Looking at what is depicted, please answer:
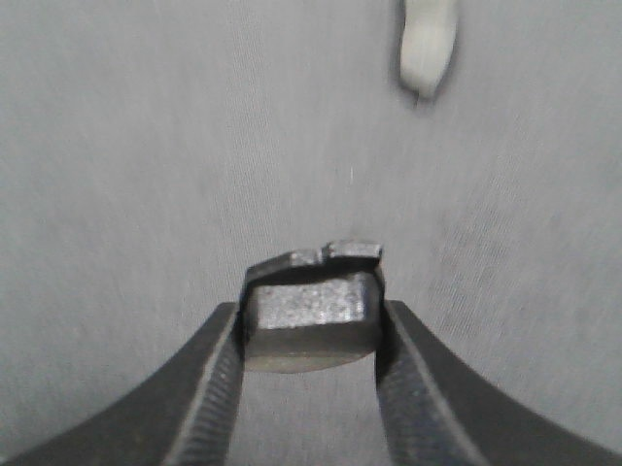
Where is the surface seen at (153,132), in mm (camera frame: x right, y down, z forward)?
(-101, -55, 313)

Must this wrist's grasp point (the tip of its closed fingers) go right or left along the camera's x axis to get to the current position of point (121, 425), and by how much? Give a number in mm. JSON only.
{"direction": "left", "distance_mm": 26}

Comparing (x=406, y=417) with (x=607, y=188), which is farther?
(x=607, y=188)

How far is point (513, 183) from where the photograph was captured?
0.290 metres

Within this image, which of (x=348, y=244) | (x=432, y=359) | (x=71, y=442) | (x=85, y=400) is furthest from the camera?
(x=85, y=400)

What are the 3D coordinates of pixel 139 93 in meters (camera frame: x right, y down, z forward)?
(-0.113, -0.082, 0.321)

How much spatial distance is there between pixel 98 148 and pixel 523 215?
0.268m

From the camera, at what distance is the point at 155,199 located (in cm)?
30.3

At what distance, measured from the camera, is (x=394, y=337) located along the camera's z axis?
0.101m

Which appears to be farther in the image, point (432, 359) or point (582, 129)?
point (582, 129)

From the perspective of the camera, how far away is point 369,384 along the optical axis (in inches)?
10.67

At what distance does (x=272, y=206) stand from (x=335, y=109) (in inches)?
2.97

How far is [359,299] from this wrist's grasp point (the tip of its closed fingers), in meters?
0.021

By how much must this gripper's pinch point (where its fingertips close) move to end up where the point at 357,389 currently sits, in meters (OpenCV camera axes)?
(0.027, 0.068, 0.151)

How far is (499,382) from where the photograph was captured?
267mm

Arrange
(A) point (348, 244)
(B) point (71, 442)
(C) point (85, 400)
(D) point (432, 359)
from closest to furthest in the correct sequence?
(B) point (71, 442) < (D) point (432, 359) < (A) point (348, 244) < (C) point (85, 400)

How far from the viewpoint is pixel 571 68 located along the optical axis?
0.305 metres

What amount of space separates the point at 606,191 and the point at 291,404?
222mm

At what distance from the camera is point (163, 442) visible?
0.062m

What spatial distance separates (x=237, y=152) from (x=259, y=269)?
20.4 cm

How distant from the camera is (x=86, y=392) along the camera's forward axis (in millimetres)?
281

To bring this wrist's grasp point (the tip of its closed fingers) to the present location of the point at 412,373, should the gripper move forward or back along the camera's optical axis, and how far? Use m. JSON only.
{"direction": "back", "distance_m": 0.032}

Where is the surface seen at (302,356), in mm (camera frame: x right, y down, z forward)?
(-2, 34, 117)

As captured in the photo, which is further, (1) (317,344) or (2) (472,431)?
(1) (317,344)

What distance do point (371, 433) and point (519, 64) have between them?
242mm

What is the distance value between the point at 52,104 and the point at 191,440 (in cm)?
31.6

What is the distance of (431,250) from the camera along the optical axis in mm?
285
